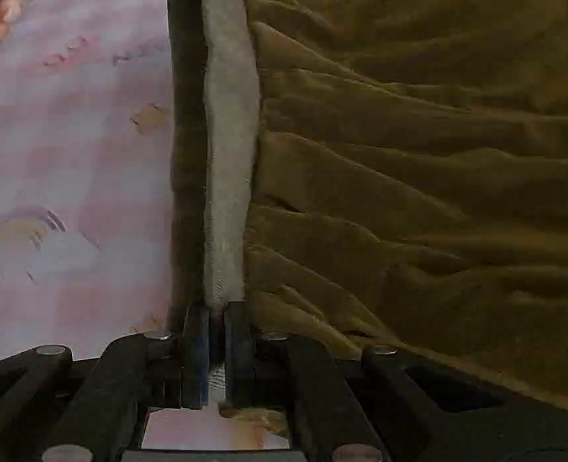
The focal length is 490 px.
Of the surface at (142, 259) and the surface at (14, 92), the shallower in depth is the surface at (142, 259).
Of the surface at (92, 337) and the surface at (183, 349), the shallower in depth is the surface at (183, 349).
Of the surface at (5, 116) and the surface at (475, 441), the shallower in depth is the surface at (475, 441).
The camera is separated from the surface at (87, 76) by 34.7 cm.
